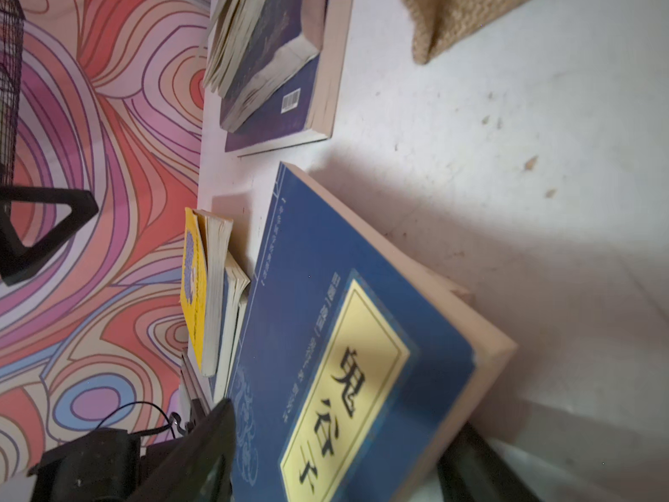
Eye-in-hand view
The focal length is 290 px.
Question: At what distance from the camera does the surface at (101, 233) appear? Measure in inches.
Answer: 21.8in

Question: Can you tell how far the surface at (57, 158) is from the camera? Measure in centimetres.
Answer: 51.6cm

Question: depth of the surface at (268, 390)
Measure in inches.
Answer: 5.8in

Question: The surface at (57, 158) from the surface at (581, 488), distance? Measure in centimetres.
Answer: 74.7cm

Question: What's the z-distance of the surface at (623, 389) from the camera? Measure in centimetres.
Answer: 6.1cm

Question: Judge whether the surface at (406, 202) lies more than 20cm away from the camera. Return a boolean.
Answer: False

